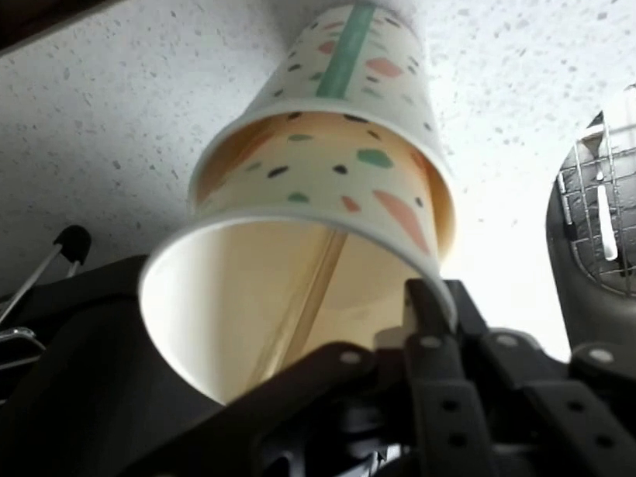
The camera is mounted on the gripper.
Along the camera's viewing axis, pixel (530,305) is 336 mm out.
The segment joining pixel (581,60) and pixel (409,295) has a length of 157 mm.
Pixel (22,264) sits 384 mm from the camera.
Pixel (408,30) appears at a camera distance of 247 mm.
From the lens, pixel (409,295) is about 155 mm away.
The distance between the lens and pixel (450,25) is 246 mm.
Relative to the camera, pixel (581,60) sits at a depth of 246 mm.
